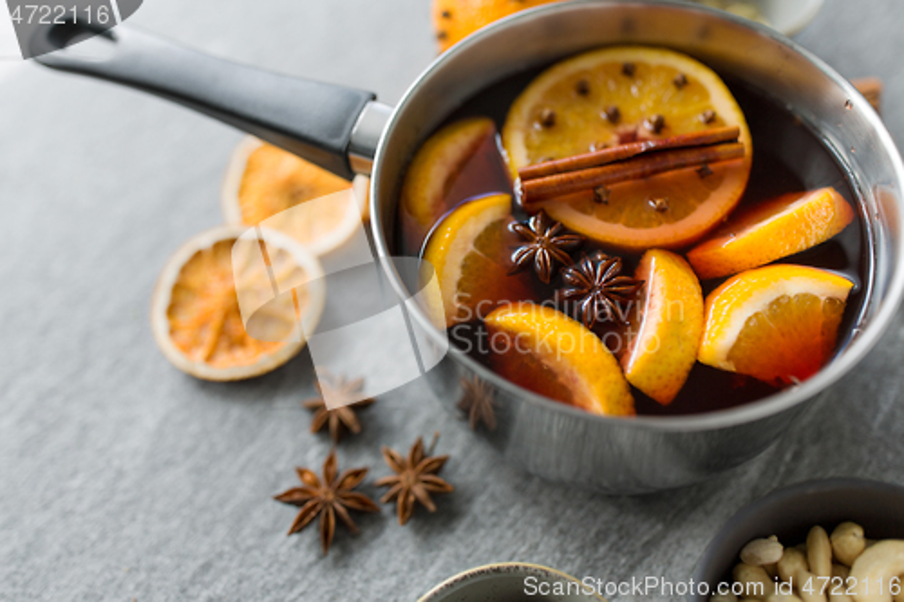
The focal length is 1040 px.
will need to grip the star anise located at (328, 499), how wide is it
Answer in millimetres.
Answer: 29 millimetres
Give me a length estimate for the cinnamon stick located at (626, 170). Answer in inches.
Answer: 2.8 inches
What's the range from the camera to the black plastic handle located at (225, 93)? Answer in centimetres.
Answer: 32.9 centimetres
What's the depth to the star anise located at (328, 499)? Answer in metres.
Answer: 0.347 metres
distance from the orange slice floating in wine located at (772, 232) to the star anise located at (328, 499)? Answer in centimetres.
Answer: 16.7 centimetres
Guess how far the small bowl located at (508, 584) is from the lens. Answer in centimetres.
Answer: 31.2 centimetres
